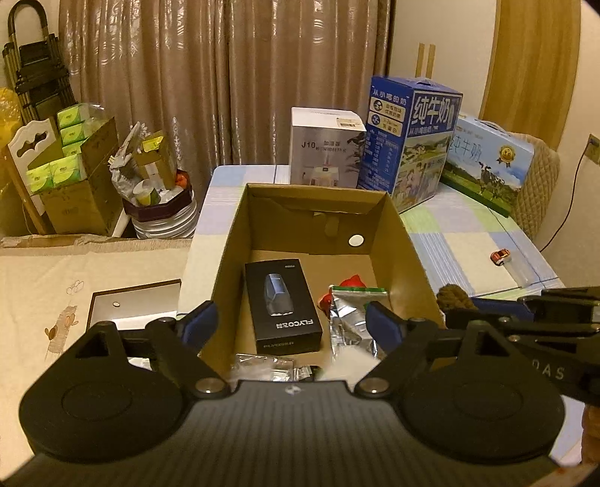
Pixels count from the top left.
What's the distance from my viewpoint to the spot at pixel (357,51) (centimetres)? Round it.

120

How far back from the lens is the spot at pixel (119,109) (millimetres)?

1283

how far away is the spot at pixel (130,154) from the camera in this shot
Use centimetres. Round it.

91

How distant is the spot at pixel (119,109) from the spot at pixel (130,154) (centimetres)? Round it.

69

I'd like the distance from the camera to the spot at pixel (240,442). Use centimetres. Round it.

4

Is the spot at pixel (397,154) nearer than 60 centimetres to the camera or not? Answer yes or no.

Yes.

